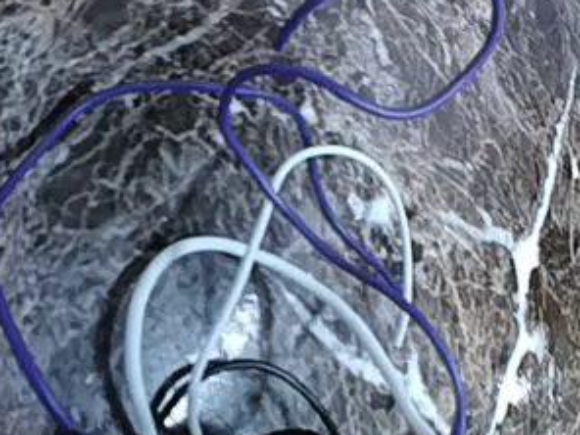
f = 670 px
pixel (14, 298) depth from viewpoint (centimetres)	11
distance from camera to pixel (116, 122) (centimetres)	12
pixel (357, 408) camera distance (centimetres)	15
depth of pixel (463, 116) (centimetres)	20
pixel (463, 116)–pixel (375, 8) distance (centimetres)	4
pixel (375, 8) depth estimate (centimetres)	18
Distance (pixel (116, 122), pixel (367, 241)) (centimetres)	7
